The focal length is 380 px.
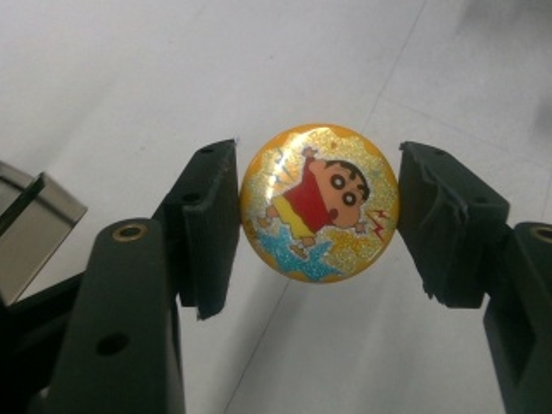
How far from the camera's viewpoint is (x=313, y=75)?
19.5 cm

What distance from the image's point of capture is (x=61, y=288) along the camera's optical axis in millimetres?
73

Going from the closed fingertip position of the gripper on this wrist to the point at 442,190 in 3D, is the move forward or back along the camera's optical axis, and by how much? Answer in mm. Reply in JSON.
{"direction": "back", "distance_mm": 27}

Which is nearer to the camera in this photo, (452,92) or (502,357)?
(502,357)

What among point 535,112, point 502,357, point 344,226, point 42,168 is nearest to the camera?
point 502,357

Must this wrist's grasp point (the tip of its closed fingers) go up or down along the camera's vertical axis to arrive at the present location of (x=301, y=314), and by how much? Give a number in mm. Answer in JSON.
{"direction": "down", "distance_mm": 47}

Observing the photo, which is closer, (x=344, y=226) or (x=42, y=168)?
(x=344, y=226)

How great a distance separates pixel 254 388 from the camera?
0.138 metres

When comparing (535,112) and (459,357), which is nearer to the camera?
(459,357)

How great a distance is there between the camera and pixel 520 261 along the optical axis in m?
0.066

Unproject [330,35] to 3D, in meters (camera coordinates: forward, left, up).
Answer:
(0.206, -0.030, 0.095)

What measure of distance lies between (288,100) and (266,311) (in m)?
0.103

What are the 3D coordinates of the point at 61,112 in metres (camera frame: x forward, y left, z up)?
(0.181, 0.101, 0.045)

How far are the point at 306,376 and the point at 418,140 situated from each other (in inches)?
4.74

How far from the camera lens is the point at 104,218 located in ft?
0.530

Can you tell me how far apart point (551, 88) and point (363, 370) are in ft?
0.596

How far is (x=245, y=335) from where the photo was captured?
0.476 feet

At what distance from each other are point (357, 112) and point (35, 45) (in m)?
0.168

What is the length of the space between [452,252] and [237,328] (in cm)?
9.5

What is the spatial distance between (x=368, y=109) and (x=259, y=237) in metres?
0.121

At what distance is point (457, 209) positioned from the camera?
0.074 meters

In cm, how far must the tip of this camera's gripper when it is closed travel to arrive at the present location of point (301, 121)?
8.5

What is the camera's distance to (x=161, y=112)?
0.183 meters

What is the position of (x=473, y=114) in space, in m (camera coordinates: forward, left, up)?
(0.188, -0.102, 0.048)

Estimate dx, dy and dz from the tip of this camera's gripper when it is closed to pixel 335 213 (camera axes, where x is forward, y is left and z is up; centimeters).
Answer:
(-1.6, -0.5, -0.6)

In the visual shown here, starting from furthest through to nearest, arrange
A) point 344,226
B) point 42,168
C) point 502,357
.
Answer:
point 42,168, point 344,226, point 502,357

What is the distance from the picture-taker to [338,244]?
9.0cm
